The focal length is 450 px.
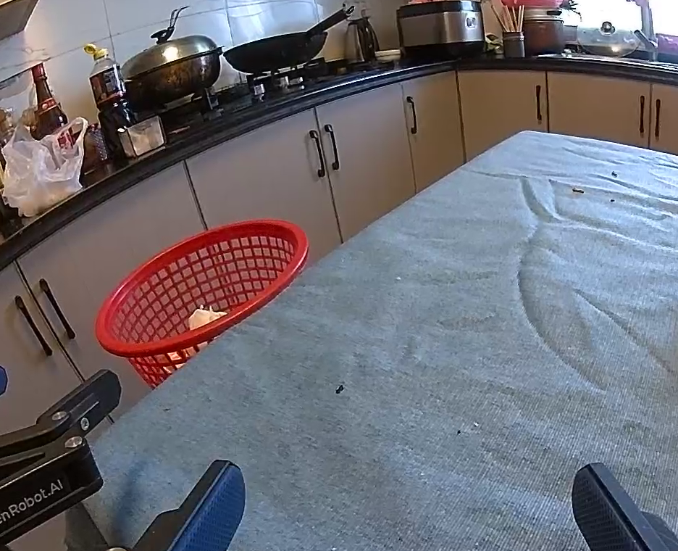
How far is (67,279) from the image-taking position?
706 millimetres

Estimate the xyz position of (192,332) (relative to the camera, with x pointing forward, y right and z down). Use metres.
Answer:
(0.298, -0.103, 0.037)

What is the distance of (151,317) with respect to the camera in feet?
1.438

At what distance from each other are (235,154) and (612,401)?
91.0 cm

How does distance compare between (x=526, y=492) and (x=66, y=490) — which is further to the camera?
(x=526, y=492)

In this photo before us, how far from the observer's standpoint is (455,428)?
7.41 inches

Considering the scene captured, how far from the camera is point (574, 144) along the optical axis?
545mm

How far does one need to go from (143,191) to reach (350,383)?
728 millimetres

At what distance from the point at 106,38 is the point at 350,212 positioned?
3.136 ft

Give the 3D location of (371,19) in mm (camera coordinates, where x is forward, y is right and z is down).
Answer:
(1880, 105, -1234)

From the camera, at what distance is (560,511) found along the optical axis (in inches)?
5.43

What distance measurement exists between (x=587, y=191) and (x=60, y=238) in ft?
2.637

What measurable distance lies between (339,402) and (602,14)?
6.819 ft

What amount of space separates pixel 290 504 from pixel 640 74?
153.6 cm

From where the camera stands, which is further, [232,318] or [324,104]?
[324,104]

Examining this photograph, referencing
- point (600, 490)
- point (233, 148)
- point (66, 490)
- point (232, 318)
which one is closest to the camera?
point (600, 490)

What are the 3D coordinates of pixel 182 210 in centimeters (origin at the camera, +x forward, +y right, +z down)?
(87.6, -32.4, -14.0)

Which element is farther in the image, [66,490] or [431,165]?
[431,165]

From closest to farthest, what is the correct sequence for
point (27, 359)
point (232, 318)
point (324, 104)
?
point (232, 318), point (27, 359), point (324, 104)

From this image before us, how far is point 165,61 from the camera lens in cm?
96.4

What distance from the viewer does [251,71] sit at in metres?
1.277

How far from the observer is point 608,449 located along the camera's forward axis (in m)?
0.156

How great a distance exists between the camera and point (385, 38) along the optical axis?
1834 millimetres
